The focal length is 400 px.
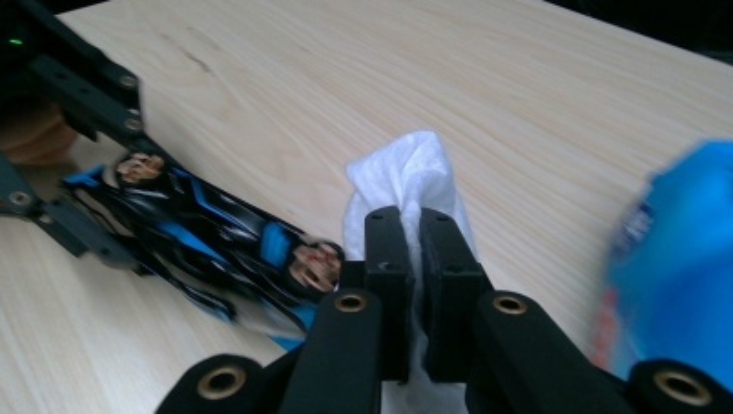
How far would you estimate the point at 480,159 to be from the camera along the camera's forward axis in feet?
0.857

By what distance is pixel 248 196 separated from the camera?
23.9 cm

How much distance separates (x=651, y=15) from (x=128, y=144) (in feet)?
6.076

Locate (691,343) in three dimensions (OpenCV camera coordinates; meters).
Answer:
(0.101, 0.043, 0.122)

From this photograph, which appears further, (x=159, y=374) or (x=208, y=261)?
(x=159, y=374)

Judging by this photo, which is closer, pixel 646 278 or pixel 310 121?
pixel 646 278

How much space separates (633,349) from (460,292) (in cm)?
9.9

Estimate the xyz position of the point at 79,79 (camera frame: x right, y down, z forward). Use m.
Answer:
(-0.129, -0.058, 0.178)

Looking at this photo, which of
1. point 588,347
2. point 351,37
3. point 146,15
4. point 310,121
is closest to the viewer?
point 588,347

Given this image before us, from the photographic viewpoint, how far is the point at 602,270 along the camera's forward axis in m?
0.205

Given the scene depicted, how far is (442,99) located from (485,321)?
0.871 feet

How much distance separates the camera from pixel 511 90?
31.5cm

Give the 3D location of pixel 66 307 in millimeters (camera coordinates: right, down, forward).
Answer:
(-146, 49, 191)

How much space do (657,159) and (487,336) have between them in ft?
0.885

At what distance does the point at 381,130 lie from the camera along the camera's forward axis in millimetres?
280

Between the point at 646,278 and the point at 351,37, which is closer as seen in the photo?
the point at 646,278

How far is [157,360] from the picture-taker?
0.573ft

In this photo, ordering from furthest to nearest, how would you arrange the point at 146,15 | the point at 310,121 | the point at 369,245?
the point at 146,15, the point at 310,121, the point at 369,245

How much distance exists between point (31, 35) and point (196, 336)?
0.494 feet

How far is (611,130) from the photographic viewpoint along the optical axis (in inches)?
11.10

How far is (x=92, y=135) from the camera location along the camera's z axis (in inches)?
8.47

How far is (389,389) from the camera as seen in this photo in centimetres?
8.7

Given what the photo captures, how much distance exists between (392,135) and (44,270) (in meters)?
0.216
